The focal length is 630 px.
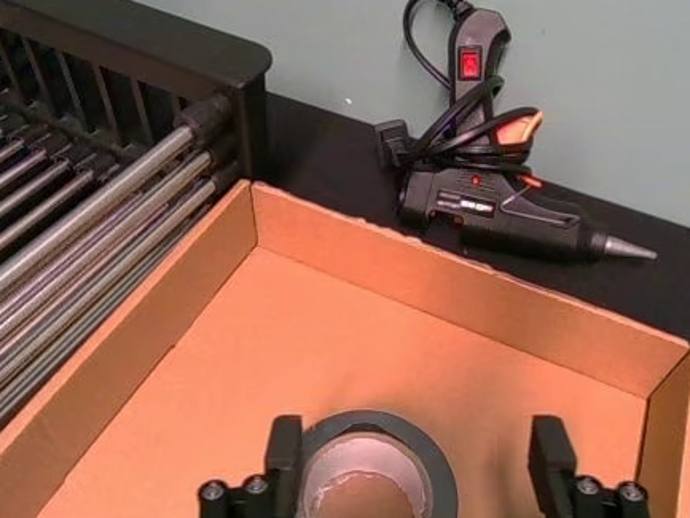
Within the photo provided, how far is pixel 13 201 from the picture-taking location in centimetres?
30.9

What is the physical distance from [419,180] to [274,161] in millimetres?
96

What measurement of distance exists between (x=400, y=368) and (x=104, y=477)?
0.387ft

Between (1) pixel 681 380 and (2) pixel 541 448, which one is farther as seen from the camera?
(1) pixel 681 380

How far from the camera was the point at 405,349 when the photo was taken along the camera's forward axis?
26.9 centimetres

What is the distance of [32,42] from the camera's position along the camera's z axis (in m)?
0.309

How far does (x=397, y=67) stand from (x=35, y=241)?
8.34 inches

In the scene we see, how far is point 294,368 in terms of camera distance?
0.263 meters

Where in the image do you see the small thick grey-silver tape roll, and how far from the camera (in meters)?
[362, 486], 0.229 meters

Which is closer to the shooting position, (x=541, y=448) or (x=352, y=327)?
(x=541, y=448)

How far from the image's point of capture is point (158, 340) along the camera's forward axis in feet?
0.843

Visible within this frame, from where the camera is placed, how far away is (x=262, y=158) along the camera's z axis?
0.285 meters

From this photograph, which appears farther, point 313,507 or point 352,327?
point 352,327

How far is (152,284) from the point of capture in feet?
0.792

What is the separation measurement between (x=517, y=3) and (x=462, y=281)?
0.440 feet

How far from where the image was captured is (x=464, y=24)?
0.925ft

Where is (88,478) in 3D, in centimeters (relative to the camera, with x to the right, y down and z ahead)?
(-9.1, 7.8, 23.1)

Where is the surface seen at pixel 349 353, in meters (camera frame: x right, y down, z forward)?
(0.002, 0.040, 0.268)
